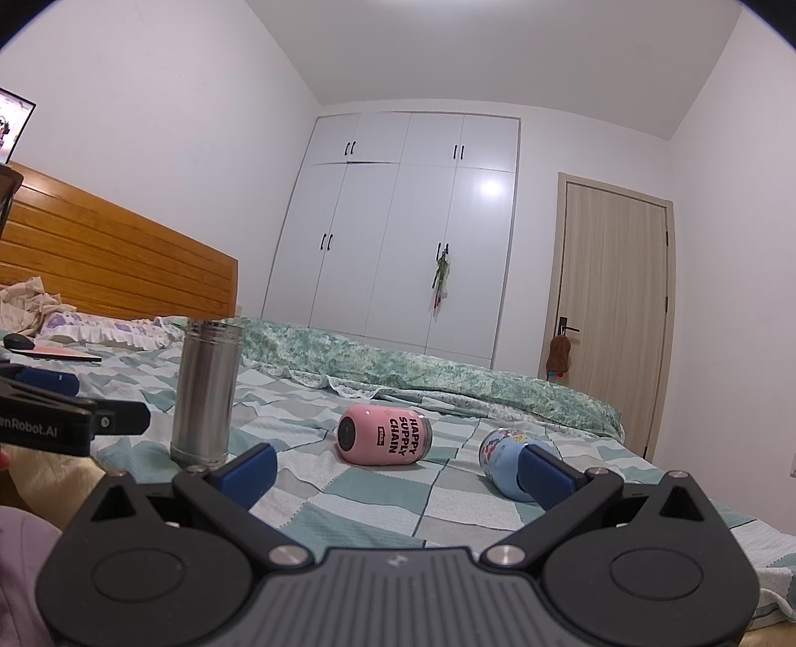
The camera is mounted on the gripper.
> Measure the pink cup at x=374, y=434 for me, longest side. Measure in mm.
It's about 130 millimeters long.
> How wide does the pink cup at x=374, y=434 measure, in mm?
I'd estimate 78 millimeters.
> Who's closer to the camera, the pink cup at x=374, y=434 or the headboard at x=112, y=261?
The nearer one is the pink cup.
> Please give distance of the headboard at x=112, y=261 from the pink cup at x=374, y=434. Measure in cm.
About 158.9 centimeters apart.
